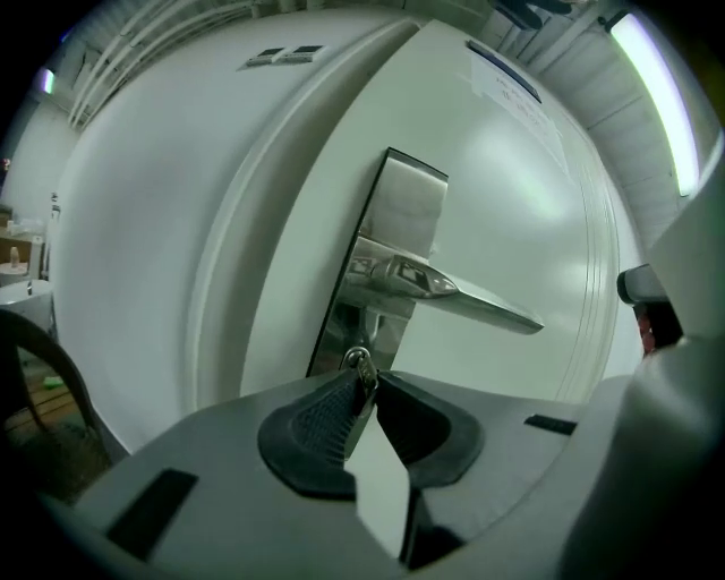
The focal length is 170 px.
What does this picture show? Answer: A gripper with black ridged fingertips is at the lock of a pale door, just below a shiny metal lever handle.
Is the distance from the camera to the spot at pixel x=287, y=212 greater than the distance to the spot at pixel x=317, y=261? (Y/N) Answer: Y
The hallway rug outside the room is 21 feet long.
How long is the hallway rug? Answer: 21 feet
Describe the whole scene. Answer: A wide-angle wrist view shows a pale door with a metal lever handle and a lock, with the gripper's dark fingertips holding what looks like a key at the lock. A white wall with switches is to the left of the door, and pipes and a bright tube light are overhead. Part of a cluttered room is visible at the far left.
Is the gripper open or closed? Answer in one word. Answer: Closed
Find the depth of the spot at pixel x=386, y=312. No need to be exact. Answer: 0.13m
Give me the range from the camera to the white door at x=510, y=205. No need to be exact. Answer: 0.16m
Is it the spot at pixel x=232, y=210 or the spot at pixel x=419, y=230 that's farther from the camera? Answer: the spot at pixel x=232, y=210
